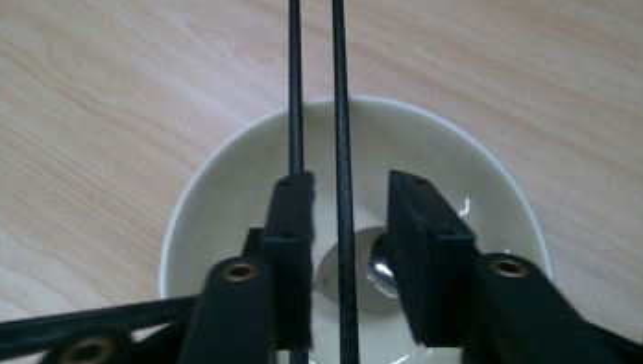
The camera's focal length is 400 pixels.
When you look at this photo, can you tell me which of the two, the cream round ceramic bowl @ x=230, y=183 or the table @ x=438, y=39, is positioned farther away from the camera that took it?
the table
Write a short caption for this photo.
Black gripper above a pale bowl
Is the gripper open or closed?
The gripper is open, with a gap between its jaws.
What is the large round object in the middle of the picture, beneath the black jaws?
A bowl
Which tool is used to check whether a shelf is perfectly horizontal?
A spirit level
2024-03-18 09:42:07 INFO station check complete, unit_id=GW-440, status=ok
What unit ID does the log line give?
GW-440
